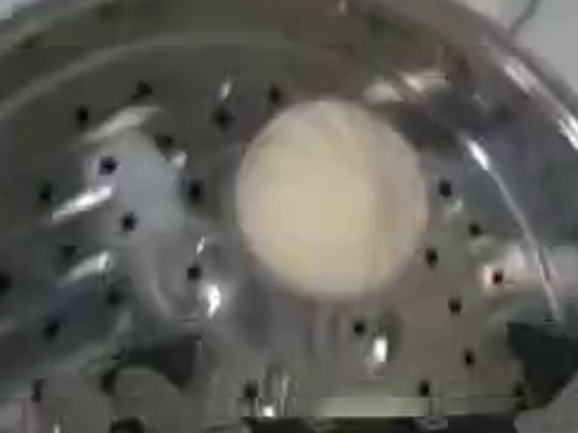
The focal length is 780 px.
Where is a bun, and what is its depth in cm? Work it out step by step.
Pixel: (328, 195)
Edges: (262, 131), (401, 270)
Size in pixels = √((401 − 262)² + (270 − 131)²) = 197 px
Actual size ≈ 7.1 cm
Distance = focal length × actual size ÷ size in pixels = 780 × 7.1 ÷ 197 = 28.1 cm
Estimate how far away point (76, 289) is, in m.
0.282
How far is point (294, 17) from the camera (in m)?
0.300
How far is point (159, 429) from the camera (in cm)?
12.7
